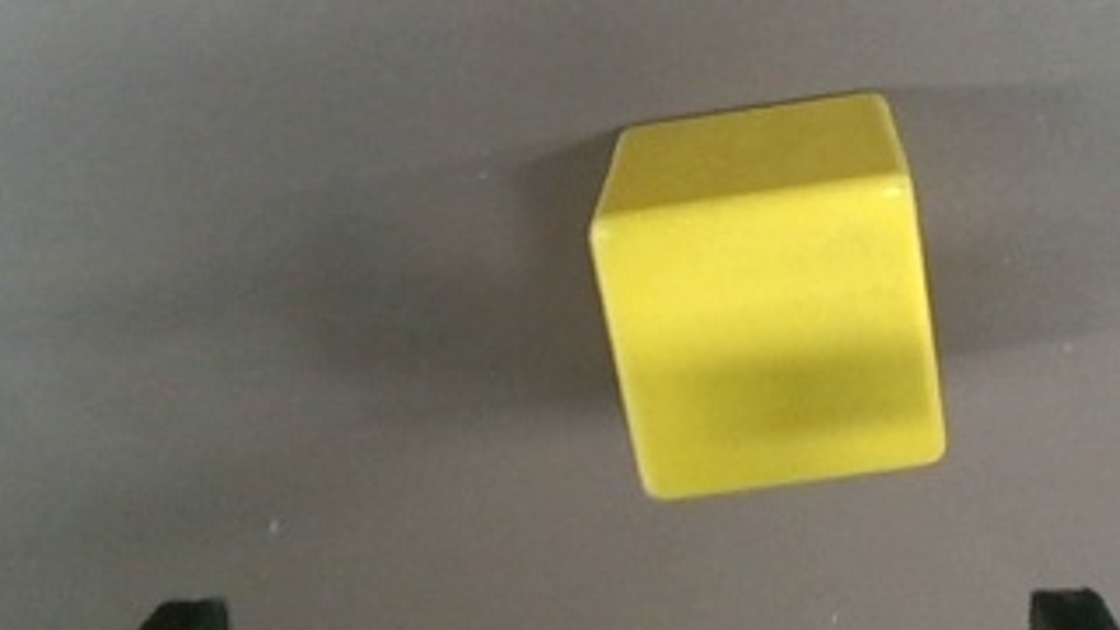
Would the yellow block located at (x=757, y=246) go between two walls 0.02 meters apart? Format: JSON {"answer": false}
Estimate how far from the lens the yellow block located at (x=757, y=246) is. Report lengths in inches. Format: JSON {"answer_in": 8.2}
